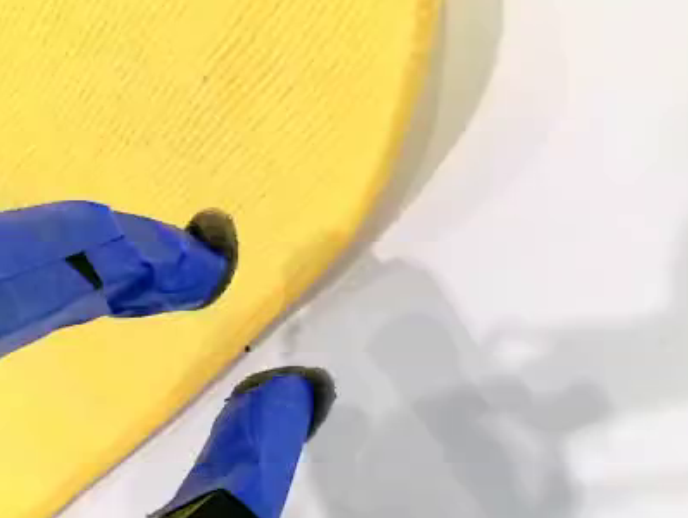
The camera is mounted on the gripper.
Estimate the distance between the camera and point <657, 133>. Give it in inches. Estimated at 5.8 inches.
Depth to point <607, 244>, please. Give it in inches. Estimated at 6.1 inches.
what is distance of the spot at <668, 92> to the camera
Give it in inches. 5.8 inches.
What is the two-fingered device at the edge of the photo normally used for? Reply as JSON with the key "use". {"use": "gripping and picking up objects"}
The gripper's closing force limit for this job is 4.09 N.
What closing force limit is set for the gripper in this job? The gripper's closing force limit is 4.09 N.
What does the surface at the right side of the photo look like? A plain white surface with grey shadows
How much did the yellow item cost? The photo can't show what the yellow item cost.
